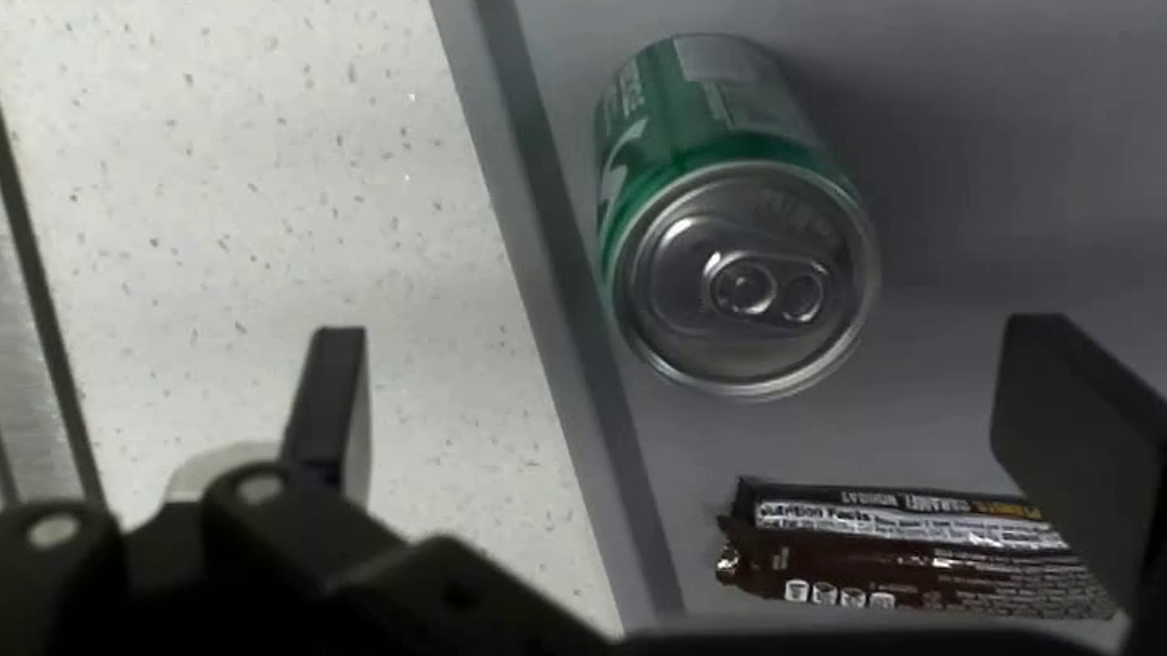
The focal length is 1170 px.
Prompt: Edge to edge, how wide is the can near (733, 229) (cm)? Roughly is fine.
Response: 5 centimeters

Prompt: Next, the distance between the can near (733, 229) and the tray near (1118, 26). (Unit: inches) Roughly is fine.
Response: 6 inches

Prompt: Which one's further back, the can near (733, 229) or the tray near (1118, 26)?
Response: the tray

